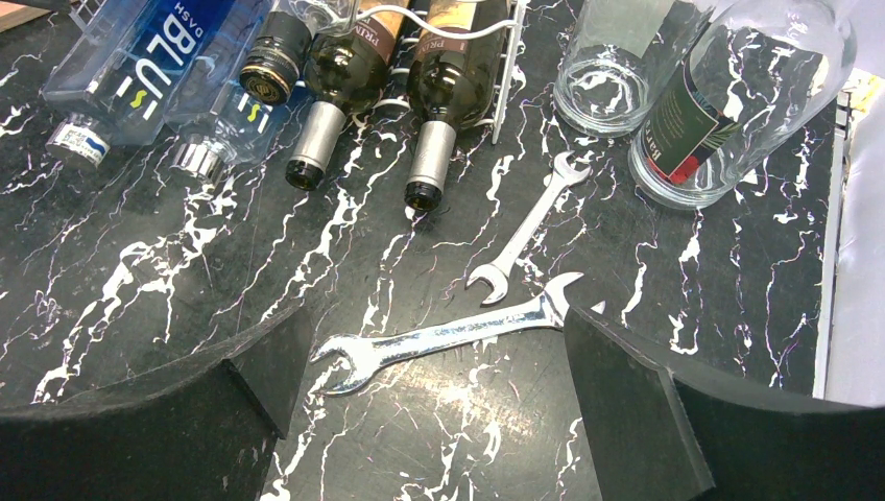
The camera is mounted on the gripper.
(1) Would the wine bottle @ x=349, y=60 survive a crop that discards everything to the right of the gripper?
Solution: yes
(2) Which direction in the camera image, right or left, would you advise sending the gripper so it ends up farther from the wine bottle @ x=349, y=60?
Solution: right
